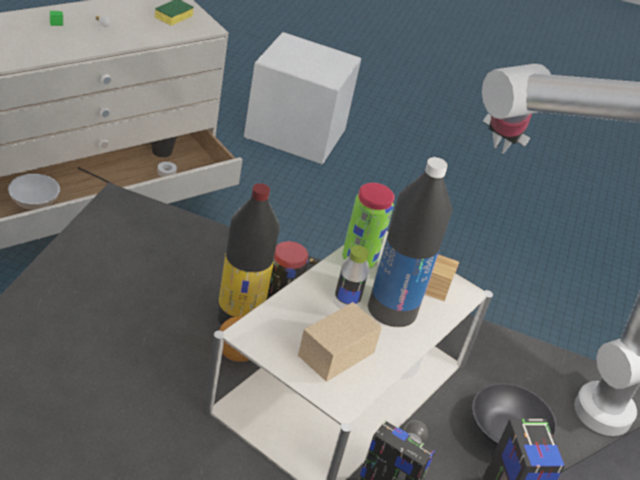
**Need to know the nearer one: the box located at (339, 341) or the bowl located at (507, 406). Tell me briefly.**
The box, by the look of it.

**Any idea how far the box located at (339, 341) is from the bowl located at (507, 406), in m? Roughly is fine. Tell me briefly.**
roughly 0.5 m

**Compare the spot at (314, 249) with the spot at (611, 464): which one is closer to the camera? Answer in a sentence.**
The nearer one is the spot at (611, 464).

